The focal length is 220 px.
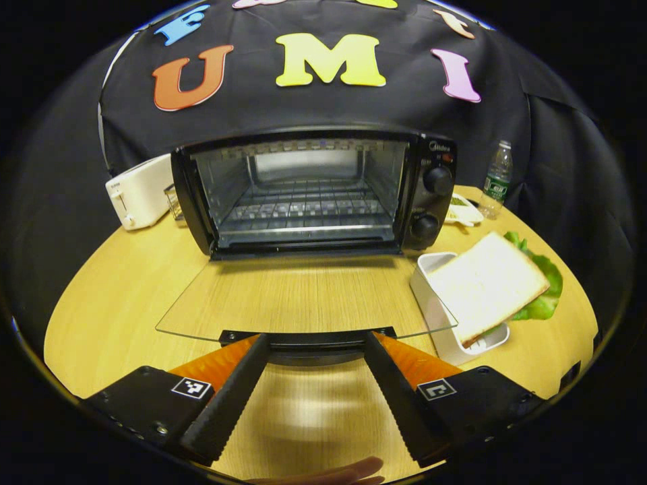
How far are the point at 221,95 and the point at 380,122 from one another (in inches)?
18.77

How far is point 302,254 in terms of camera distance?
263mm

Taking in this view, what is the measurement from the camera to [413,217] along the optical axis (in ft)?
0.782

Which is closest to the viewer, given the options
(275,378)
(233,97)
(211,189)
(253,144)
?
(275,378)

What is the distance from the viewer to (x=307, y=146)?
0.189 metres

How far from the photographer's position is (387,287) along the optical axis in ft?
0.782

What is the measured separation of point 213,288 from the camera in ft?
0.778

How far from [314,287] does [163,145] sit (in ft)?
2.278

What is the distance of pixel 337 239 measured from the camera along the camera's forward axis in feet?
0.878

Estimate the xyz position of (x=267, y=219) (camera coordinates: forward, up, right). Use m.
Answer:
(0.297, 0.038, -0.080)

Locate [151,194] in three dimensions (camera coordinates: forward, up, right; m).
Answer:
(0.352, 0.124, -0.377)

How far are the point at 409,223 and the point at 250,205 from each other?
239mm

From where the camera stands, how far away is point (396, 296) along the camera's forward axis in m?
0.227

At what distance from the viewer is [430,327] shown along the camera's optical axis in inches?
7.27

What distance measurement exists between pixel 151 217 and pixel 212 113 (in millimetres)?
382

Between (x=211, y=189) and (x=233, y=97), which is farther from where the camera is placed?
(x=233, y=97)

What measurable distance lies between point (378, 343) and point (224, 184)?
28.0cm

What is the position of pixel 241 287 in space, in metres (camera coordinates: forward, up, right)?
(0.240, -0.062, -0.098)

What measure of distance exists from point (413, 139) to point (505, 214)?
42.2 centimetres

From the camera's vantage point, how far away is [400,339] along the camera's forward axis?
180 millimetres

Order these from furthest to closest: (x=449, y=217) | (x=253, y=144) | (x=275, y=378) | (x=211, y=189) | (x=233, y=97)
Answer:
(x=233, y=97)
(x=449, y=217)
(x=211, y=189)
(x=253, y=144)
(x=275, y=378)

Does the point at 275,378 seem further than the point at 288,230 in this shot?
No

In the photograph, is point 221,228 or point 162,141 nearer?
point 221,228
